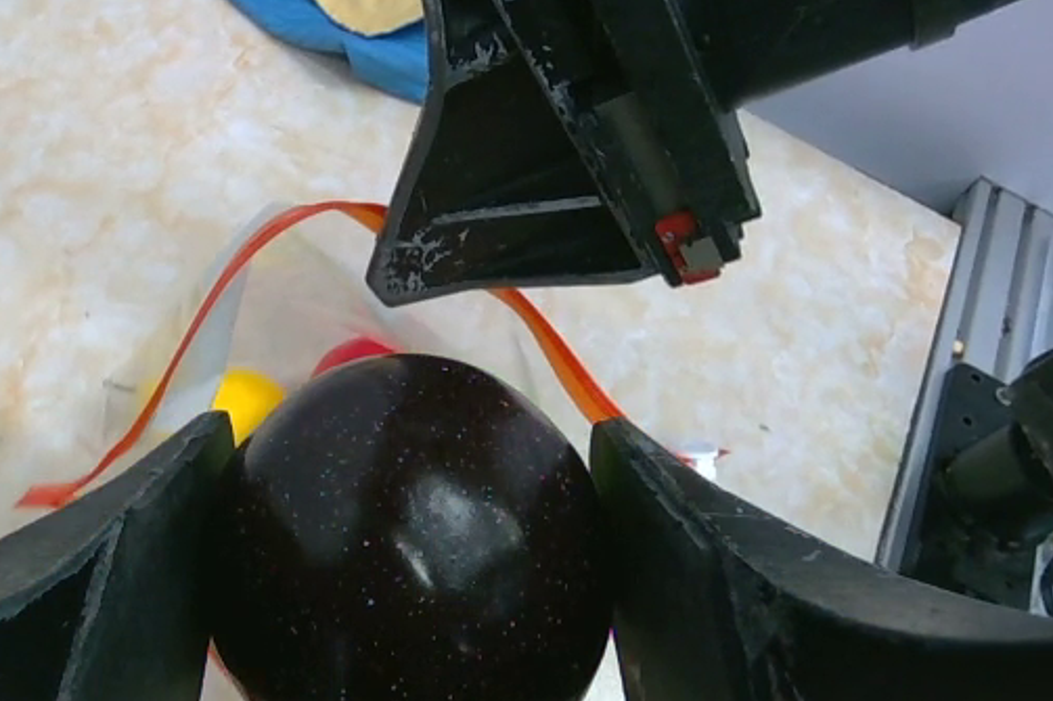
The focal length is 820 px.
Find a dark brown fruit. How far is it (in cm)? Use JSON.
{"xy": [409, 595], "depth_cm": 9.9}
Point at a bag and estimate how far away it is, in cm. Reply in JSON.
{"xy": [294, 302], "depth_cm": 49.5}
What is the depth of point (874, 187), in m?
0.650
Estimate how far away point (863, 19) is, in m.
0.132
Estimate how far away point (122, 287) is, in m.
0.480
